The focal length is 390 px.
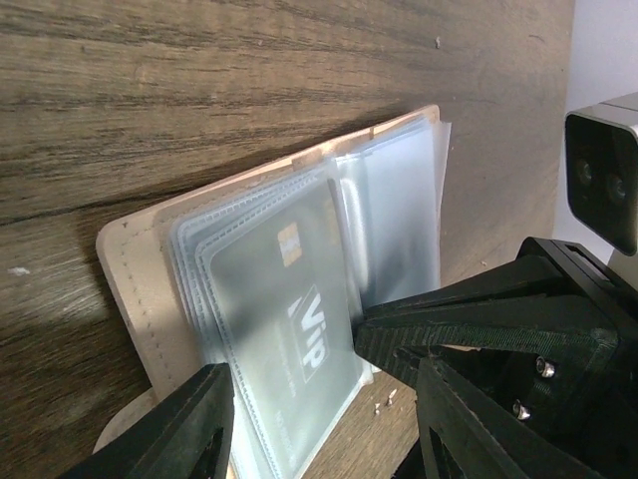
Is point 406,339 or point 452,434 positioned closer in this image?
point 452,434

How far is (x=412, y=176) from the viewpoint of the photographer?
0.173 meters

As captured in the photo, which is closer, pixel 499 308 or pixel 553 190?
pixel 499 308

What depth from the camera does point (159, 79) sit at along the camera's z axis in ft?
0.281

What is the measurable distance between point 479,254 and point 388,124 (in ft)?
0.587

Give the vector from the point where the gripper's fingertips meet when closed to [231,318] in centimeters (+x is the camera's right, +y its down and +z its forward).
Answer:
(-2.4, -1.6, 0.3)

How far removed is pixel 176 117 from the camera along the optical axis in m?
0.090

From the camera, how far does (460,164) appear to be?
23.9 cm

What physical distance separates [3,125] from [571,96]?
67.0 cm

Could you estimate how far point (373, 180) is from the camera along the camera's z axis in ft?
0.484

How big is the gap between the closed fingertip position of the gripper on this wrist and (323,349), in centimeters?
3.8

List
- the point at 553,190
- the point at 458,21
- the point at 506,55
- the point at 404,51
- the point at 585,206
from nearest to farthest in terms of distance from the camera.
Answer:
the point at 585,206, the point at 404,51, the point at 458,21, the point at 506,55, the point at 553,190

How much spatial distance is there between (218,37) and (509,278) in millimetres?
127

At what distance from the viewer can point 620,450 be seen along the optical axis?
0.122 metres

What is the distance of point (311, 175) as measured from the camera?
11.9cm

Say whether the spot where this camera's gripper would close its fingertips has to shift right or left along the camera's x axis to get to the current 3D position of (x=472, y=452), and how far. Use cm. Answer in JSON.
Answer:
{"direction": "right", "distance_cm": 2.3}

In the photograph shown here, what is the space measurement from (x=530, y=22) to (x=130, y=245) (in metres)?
0.386

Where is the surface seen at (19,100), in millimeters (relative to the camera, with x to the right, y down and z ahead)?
(-53, -25, 67)

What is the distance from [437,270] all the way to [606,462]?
0.343 ft

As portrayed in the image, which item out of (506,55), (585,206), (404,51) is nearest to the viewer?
(585,206)

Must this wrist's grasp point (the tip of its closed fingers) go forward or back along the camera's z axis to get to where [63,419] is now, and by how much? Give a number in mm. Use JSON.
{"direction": "back", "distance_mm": 17}

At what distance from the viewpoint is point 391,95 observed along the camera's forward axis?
0.165 m

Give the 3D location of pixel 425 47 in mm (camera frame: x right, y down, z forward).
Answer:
(49, -93, 185)

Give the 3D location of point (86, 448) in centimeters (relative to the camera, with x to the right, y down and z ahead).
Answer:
(-5.1, 4.4, 8.3)

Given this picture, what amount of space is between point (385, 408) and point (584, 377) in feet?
0.331

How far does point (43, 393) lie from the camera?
75 mm
